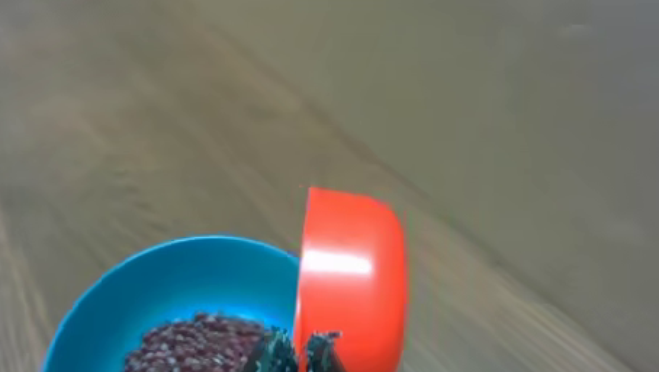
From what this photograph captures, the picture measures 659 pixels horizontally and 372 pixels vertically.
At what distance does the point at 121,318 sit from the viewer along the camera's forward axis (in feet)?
0.996

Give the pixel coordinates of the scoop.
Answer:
[353, 288]

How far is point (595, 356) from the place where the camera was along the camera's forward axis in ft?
1.339

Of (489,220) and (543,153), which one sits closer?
(543,153)

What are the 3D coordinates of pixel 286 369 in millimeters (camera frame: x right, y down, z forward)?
(-7, 30, 77)

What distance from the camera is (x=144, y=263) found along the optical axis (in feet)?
0.999

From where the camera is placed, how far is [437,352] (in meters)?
0.394

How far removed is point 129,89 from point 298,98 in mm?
228

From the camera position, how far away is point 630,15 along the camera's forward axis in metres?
0.311

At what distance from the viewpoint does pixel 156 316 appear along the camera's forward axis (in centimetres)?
32.6

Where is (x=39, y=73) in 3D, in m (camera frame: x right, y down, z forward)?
(-0.397, -0.154, 0.625)

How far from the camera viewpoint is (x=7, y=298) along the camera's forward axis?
0.377 meters

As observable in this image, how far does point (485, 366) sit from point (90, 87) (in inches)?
22.59

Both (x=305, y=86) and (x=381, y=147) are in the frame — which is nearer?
(x=381, y=147)

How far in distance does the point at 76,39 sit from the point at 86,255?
437 mm

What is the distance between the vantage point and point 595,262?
0.391m

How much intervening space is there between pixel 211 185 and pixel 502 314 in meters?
0.316

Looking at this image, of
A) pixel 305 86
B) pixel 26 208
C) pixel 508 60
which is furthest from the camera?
pixel 305 86
